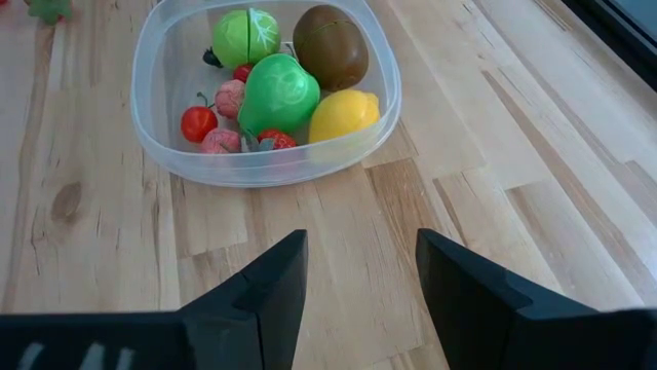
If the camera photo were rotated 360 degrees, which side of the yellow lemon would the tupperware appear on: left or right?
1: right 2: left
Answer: 2
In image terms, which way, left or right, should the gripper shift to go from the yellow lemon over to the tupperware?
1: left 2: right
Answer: 1
